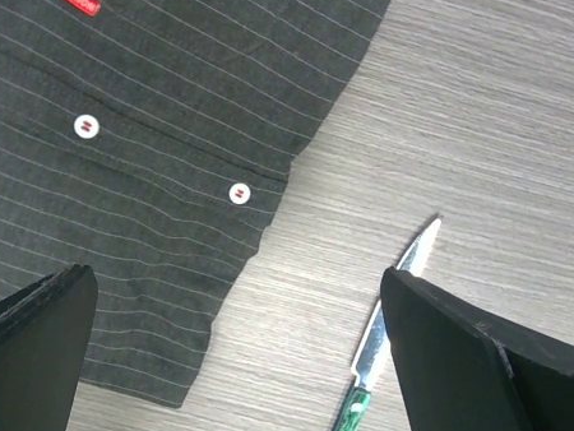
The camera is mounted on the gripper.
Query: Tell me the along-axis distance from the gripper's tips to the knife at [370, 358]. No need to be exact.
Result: 5 cm
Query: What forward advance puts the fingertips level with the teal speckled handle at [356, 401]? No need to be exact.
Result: 3 cm
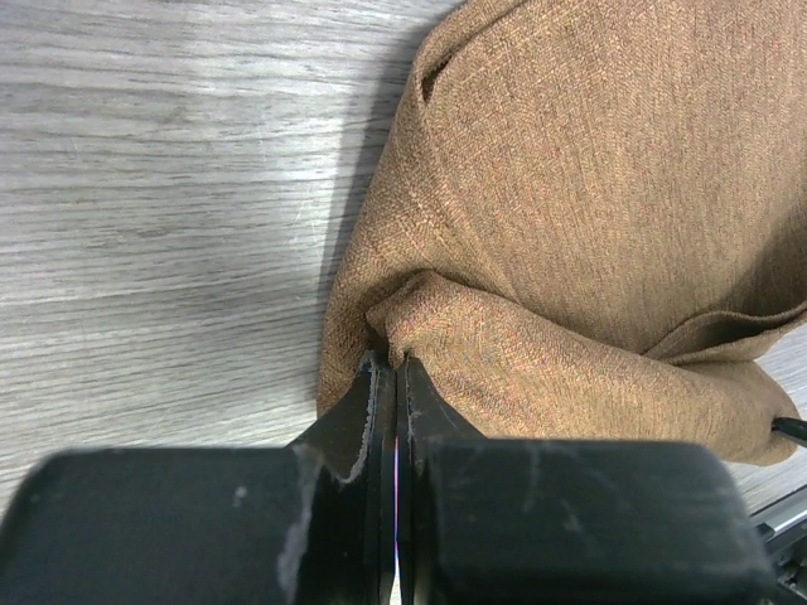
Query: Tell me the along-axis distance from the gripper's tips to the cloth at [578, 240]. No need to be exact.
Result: 5 cm
